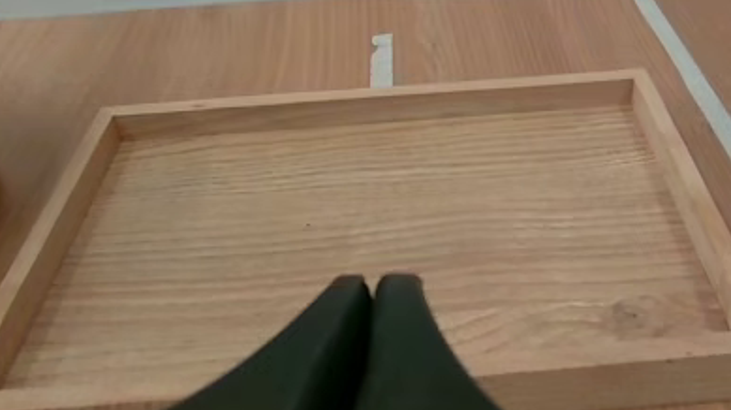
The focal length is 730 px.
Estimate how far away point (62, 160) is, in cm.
34.9
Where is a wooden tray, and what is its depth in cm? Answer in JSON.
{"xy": [551, 211], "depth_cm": 29.4}
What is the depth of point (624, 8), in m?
0.445
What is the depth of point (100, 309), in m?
0.264
